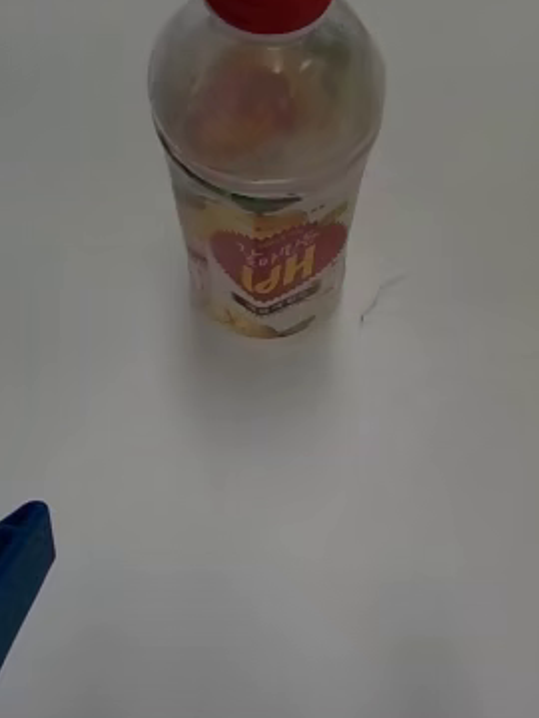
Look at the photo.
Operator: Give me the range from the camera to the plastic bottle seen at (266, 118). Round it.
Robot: ~20 centimetres
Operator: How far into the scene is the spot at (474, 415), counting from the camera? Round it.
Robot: ~34 centimetres
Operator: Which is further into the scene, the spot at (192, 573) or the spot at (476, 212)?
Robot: The spot at (476, 212)
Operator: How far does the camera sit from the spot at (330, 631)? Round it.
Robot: ~31 centimetres
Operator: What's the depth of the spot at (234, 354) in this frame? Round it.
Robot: ~35 centimetres
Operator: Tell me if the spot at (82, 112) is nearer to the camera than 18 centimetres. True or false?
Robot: False
